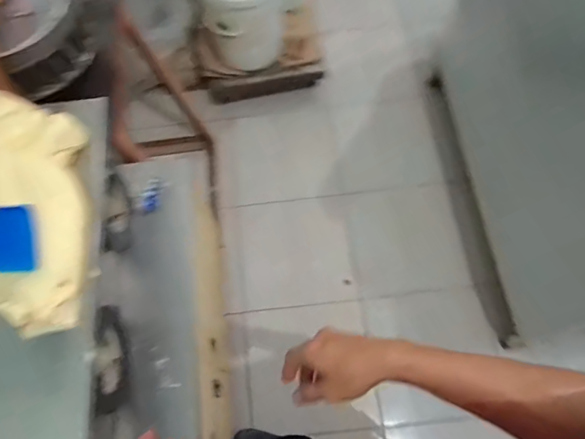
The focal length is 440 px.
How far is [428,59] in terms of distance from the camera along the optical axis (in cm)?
184.7

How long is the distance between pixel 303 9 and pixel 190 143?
2.110ft

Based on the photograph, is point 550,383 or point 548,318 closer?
point 550,383

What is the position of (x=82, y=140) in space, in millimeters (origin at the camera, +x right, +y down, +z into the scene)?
(-353, -132, 735)

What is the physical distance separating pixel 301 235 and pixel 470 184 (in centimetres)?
59.9

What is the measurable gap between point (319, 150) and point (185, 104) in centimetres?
58.5

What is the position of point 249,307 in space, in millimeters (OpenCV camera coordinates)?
(-144, 294, 1453)

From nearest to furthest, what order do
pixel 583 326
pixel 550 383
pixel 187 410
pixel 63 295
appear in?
pixel 550 383 < pixel 63 295 < pixel 187 410 < pixel 583 326

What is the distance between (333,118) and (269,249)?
26.53 inches

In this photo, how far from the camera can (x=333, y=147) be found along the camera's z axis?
1861 mm

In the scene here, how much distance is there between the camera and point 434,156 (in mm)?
1744

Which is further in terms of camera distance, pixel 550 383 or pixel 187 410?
pixel 187 410

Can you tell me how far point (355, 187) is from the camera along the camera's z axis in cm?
188.9

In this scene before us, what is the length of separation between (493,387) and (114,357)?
64.8 centimetres

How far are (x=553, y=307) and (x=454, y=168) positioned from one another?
2.294 ft

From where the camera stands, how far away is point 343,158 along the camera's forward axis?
1869mm

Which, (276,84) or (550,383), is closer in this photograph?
(550,383)

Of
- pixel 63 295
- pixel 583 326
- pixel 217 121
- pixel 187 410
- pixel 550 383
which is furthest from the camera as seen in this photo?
pixel 217 121

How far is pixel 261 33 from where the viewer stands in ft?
5.41

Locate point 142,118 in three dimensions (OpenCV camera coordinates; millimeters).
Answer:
(-641, -426, 1869)

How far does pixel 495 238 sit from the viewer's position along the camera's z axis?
1372 millimetres

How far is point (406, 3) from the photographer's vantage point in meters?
2.15

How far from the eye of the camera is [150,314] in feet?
3.04
